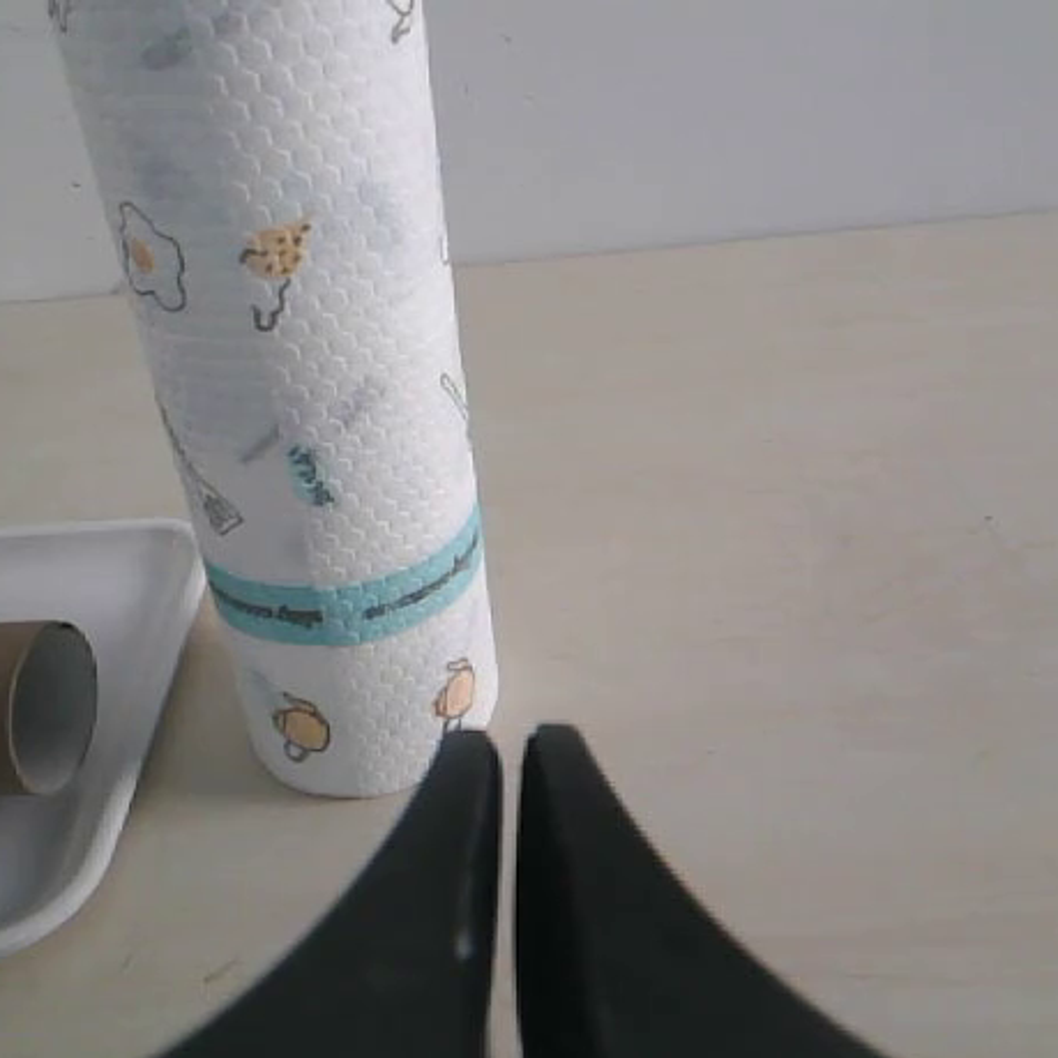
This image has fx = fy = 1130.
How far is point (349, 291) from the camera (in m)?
0.261
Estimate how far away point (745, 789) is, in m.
0.339
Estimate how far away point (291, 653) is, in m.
0.316
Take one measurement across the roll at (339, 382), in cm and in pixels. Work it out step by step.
Real size ≈ 7.6 cm
Endpoints: (159, 404), (459, 369)
Size in the image = √((459 − 159)² + (404 − 369)²) = 302 px
